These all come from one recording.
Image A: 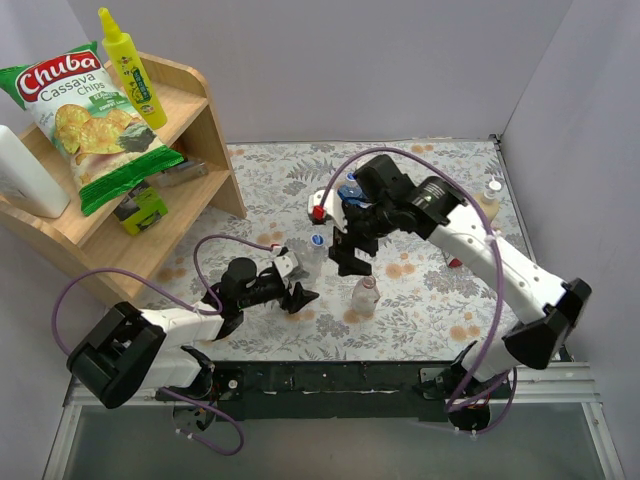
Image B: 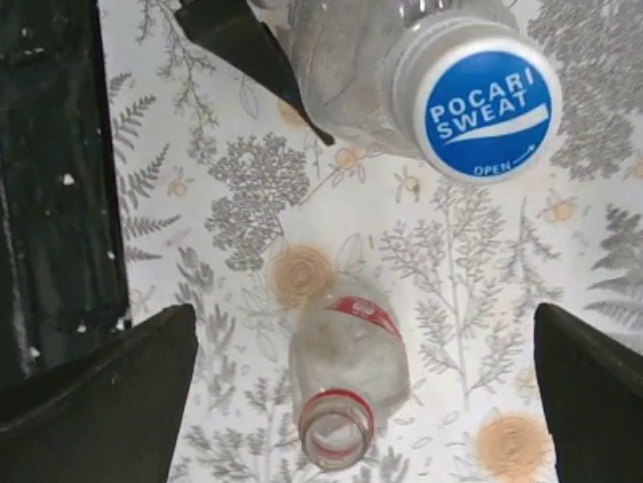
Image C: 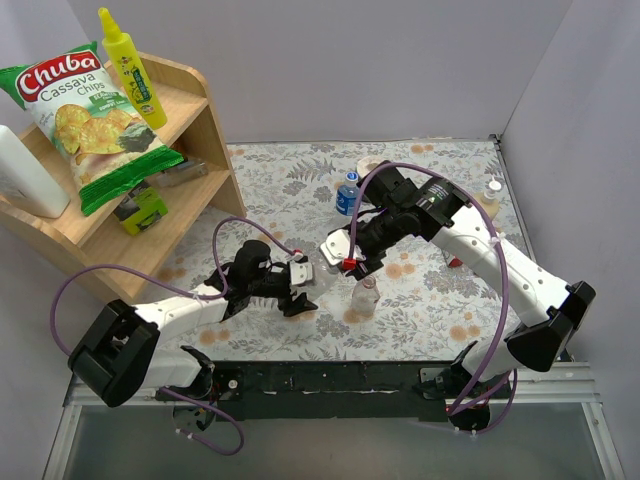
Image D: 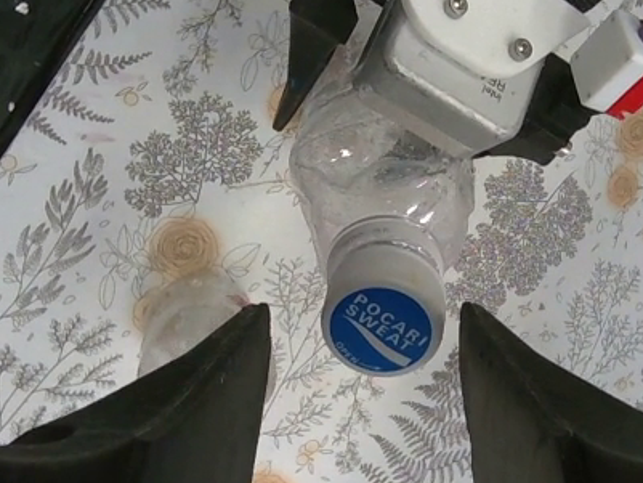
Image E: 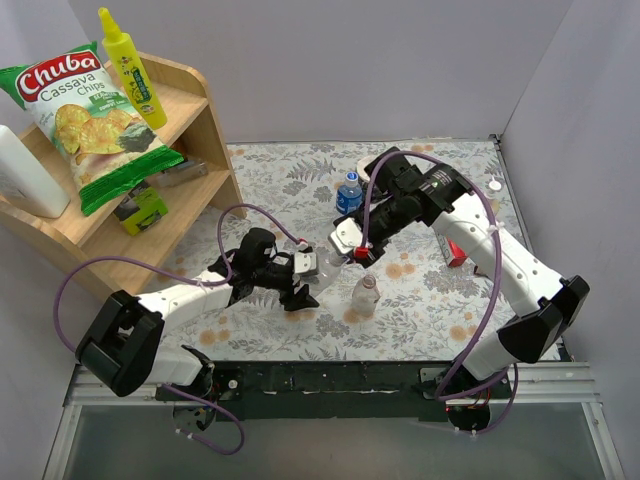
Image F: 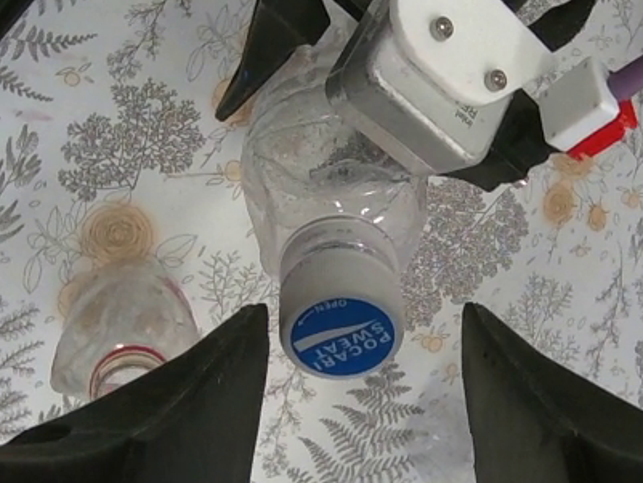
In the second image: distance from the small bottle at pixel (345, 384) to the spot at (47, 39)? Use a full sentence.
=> A string stretched from the small bottle at pixel (345, 384) to the spot at (47, 39) would measure 279 millimetres.
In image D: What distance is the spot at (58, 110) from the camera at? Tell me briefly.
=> The depth at the spot at (58, 110) is 353 millimetres.
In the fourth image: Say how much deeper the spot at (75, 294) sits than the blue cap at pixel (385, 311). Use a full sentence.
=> The depth offset of the spot at (75, 294) relative to the blue cap at pixel (385, 311) is 223 millimetres.
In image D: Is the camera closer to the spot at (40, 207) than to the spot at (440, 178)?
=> No.
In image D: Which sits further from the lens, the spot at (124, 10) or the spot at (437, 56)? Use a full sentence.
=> Of the spot at (437, 56) and the spot at (124, 10), the camera is farther from the spot at (124, 10).
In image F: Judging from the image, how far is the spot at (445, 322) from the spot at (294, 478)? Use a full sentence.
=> The spot at (445, 322) and the spot at (294, 478) sit about 148 millimetres from each other.
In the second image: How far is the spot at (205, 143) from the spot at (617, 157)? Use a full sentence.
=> A straight line from the spot at (205, 143) to the spot at (617, 157) would be 247 millimetres long.
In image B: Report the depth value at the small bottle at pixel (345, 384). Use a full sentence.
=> The distance between the lens and the small bottle at pixel (345, 384) is 259 millimetres.
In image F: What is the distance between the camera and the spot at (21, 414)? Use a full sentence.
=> The spot at (21, 414) has a depth from the camera of 368 millimetres.
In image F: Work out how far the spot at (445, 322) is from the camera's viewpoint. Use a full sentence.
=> Along the camera's viewing axis, the spot at (445, 322) is 444 millimetres out.
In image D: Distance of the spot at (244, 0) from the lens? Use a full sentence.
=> As far as I can tell, the spot at (244, 0) is 366 millimetres from the camera.
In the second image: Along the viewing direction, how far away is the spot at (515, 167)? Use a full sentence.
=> The spot at (515, 167) lies at roughly 119 millimetres from the camera.
